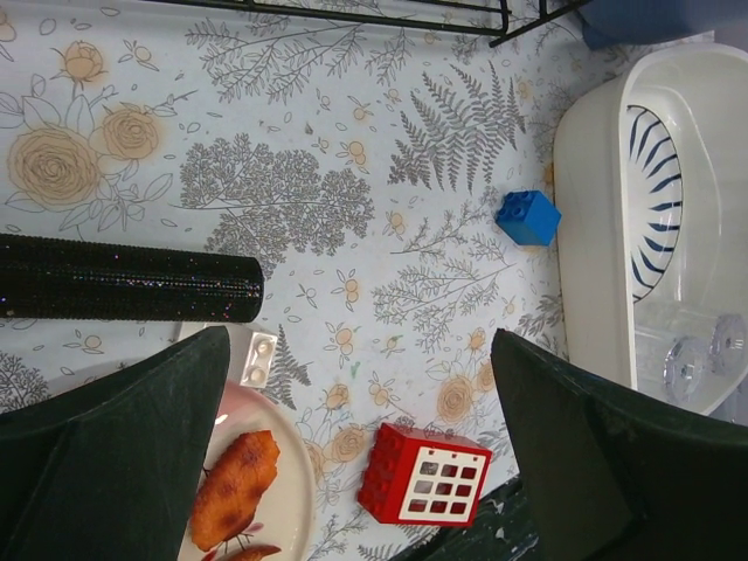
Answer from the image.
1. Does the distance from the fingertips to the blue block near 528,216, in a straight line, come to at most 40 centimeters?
yes
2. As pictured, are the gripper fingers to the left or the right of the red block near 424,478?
left
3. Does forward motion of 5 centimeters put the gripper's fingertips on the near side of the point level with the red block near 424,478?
no
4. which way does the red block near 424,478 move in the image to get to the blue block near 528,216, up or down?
up
